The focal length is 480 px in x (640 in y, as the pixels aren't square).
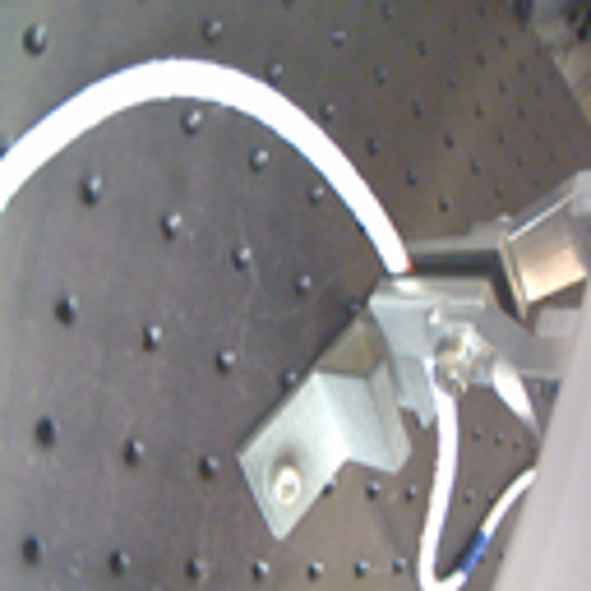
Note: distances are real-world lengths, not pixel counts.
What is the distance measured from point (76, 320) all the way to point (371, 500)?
0.124 metres

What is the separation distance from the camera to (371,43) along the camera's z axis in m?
0.190

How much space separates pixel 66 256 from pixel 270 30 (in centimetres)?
9.0

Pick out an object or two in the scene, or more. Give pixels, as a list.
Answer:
- cable (214, 85)

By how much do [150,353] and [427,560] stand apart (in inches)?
5.85

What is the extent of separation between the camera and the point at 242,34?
0.152 metres

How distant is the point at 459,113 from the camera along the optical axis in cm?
22.8

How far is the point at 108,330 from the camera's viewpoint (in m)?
0.125

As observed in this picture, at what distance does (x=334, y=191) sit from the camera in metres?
0.175

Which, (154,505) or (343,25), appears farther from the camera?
(343,25)

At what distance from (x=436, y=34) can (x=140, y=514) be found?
204mm

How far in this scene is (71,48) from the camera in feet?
0.387

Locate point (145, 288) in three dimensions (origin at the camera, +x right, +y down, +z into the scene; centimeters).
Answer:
(-4.1, -0.1, 13.1)

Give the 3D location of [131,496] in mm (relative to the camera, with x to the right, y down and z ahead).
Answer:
(-45, 43, 127)

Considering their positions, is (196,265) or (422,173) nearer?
(196,265)

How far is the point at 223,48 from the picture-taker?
0.147 m

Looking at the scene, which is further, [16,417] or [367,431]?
[367,431]

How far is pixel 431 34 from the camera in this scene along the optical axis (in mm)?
217
